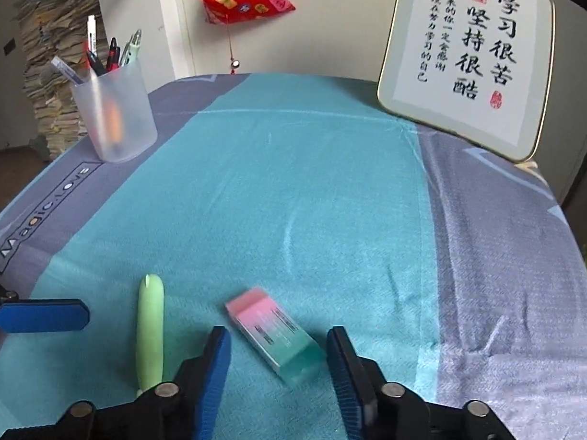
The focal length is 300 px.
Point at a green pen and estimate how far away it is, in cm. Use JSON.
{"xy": [150, 328], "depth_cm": 12.7}
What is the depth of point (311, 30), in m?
0.501
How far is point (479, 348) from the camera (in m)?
0.115
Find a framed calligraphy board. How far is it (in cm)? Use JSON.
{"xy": [467, 69], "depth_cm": 21.8}
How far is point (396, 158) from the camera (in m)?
0.226
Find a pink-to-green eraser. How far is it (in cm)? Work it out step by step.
Position in the image: (275, 333)
Opposite edges: (255, 349), (291, 319)
Span in the image = √((291 - 255)² + (349 - 319)²) = 47 px
True span ≈ 2.1 cm
Depth = focal length × true span / span in the image = 300 × 2.1 / 47 = 13.4 cm
